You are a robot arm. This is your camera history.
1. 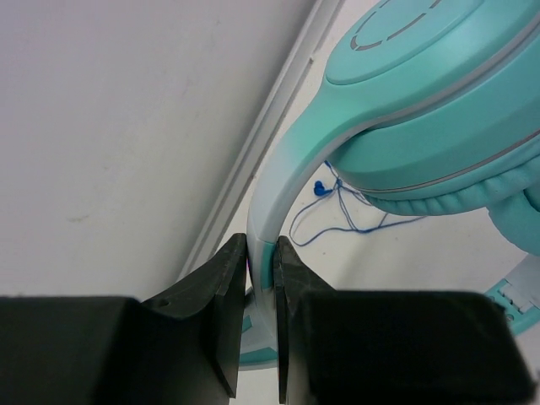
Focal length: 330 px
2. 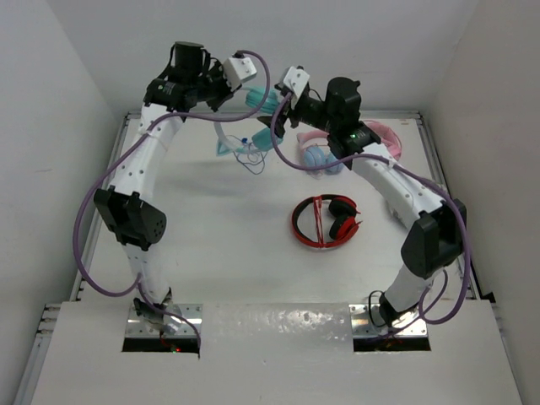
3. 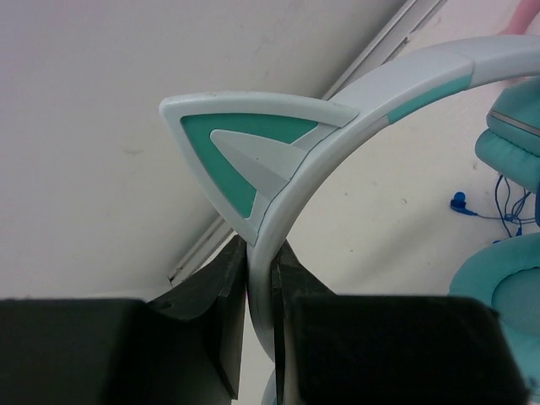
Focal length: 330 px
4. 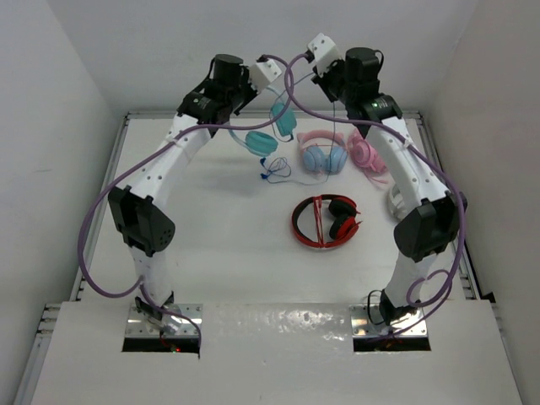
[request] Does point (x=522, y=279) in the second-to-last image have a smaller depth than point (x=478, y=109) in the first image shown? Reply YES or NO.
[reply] NO
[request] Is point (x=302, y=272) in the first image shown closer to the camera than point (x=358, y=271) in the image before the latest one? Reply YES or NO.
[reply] YES
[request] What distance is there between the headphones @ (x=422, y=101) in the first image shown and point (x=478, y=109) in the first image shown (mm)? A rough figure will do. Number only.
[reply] 14
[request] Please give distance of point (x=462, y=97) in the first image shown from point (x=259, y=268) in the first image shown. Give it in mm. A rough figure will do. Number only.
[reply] 85
